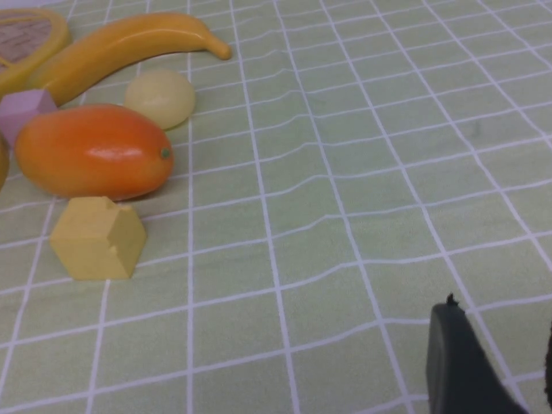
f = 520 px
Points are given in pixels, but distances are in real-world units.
How far does the point at column 388, row 268 sit from the point at column 529, row 141? No need to be exact. Reply in plain English.
It's about 6 inches.
Next: the point at column 447, row 61 or the point at column 309, row 244, which is closer to the camera? Reply in plain English.
It looks like the point at column 309, row 244 is nearer.
Estimate depth: the point at column 529, row 141. No need to be exact. Reply in plain English.
14 inches or so.
